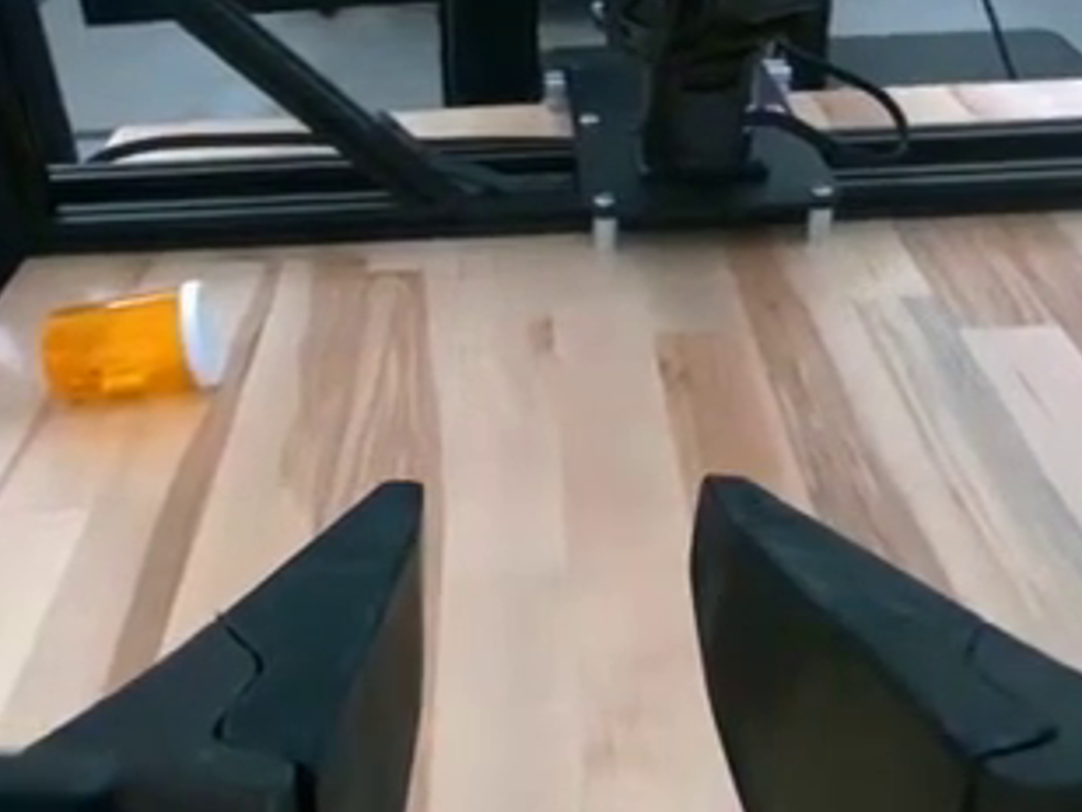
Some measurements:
I need to know whether the small bottle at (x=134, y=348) is too wide for fingers that open to 90 millimeters. Is it? no
Centring the small bottle horizontally in the frame: does it need to travel right or left? right
